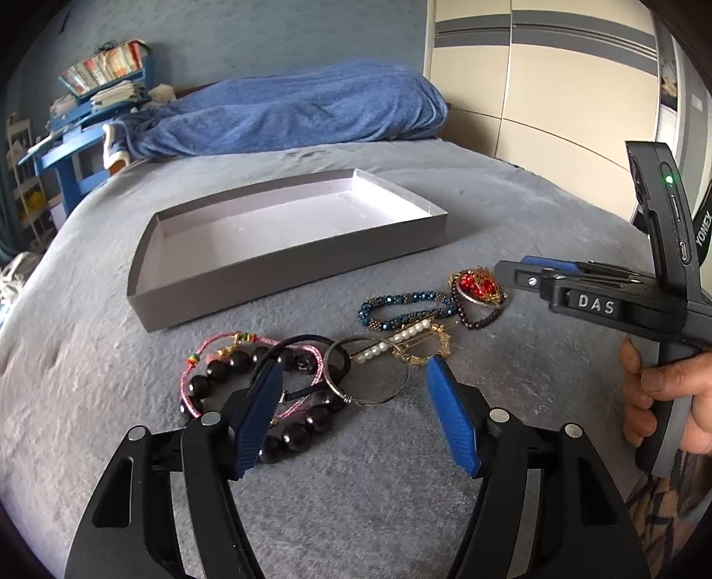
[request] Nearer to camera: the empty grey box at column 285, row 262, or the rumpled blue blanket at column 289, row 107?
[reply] The empty grey box
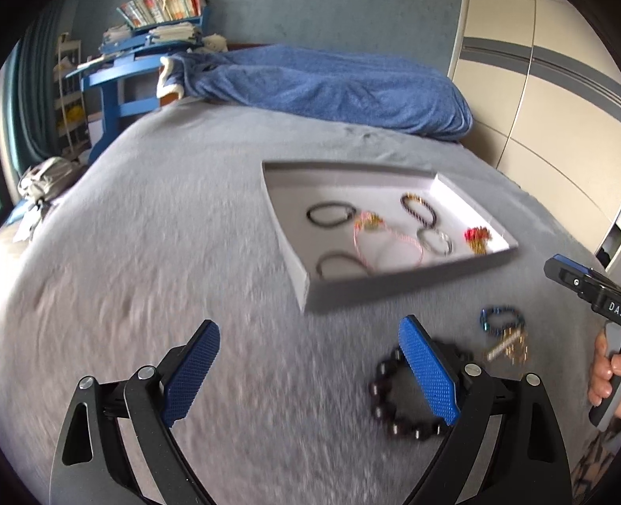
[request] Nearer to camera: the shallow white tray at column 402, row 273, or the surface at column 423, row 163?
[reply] The shallow white tray at column 402, row 273
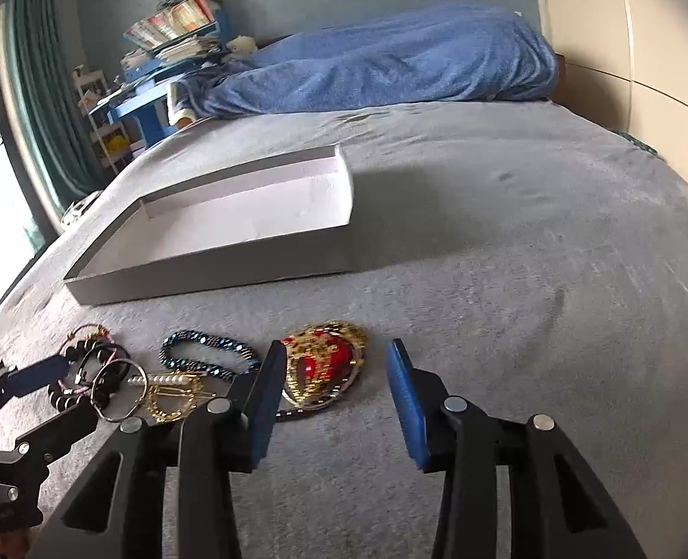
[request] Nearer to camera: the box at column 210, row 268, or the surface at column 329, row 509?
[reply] The surface at column 329, row 509
